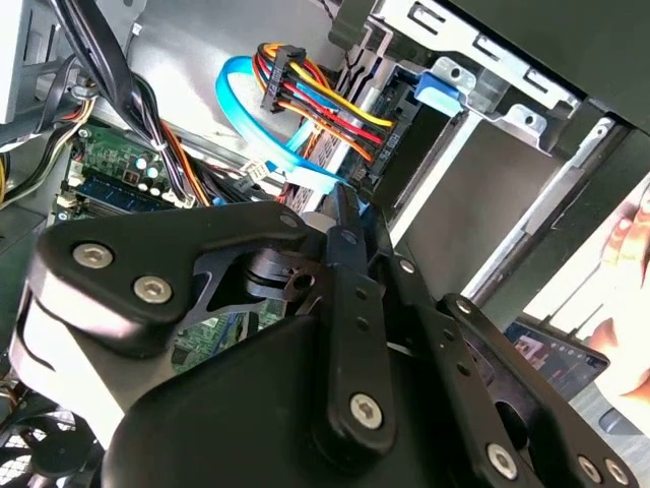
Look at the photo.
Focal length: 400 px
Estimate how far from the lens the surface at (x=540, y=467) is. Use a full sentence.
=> The estimated depth of the surface at (x=540, y=467) from the camera is 8.2 centimetres.
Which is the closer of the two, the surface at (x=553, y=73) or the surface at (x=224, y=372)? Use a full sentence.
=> Out of the surface at (x=553, y=73) and the surface at (x=224, y=372), closest to the camera is the surface at (x=224, y=372).
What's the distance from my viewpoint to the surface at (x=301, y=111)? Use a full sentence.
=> The distance from the camera to the surface at (x=301, y=111) is 15.0 centimetres.
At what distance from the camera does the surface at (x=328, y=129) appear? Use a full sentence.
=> Judging by eye, the surface at (x=328, y=129) is 15.0 centimetres from the camera.
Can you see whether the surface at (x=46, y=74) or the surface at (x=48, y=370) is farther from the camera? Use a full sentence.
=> For the surface at (x=46, y=74) versus the surface at (x=48, y=370), the deeper object is the surface at (x=46, y=74).
